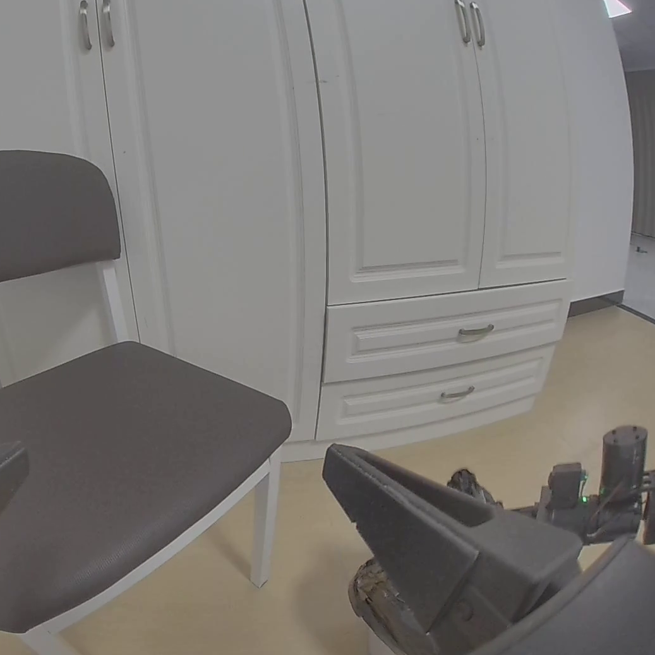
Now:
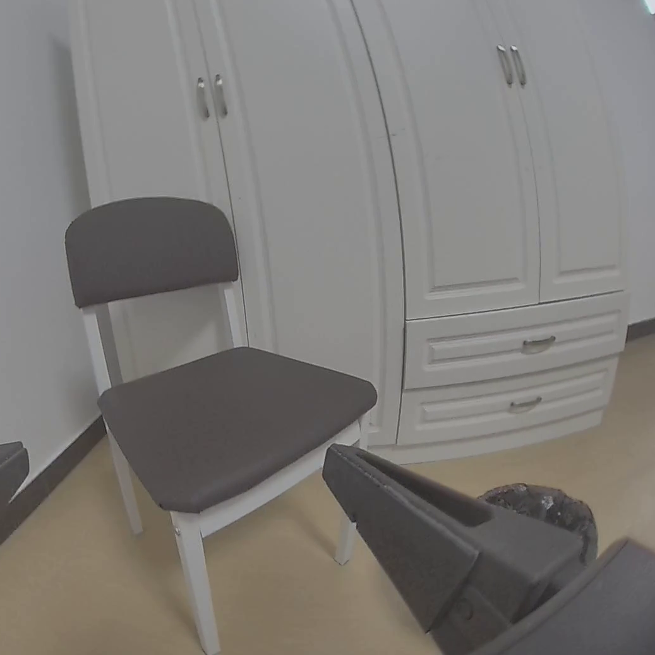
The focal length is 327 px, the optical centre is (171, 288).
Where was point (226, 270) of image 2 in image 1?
[104, 246]
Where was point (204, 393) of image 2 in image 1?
[63, 420]
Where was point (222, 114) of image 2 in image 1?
[108, 45]
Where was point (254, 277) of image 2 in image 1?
[143, 253]
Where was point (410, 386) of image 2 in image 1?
[330, 379]
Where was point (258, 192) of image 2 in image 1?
[149, 145]
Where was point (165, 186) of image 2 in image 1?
[34, 138]
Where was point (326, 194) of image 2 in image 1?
[235, 150]
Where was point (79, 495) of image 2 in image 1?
out of view
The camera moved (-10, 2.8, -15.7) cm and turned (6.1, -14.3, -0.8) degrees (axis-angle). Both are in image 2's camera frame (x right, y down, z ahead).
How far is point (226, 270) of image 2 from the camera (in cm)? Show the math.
Match in image 1: (104, 246)
Lens distortion: small
Without the rotation = (104, 246) rotated by (-6.1, 14.3, 0.8) degrees = (187, 281)
Disparity in x = 187 - 226 = -39 px
Pixels from centre = 187 - 171 = 16 px
Depth = (focal length * move right - pixels from centre * move ahead) / disparity = (327 * (-10) - 16 * (-15.7)) / (-39) = (-3270 - (-251.2)) / (-39) = -3018.8 / (-39) = 77.4 cm
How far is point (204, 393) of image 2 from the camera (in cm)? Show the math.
Match in image 1: (63, 420)
Lens distortion: too large to triangulate
Depth ≈ 54.9 cm
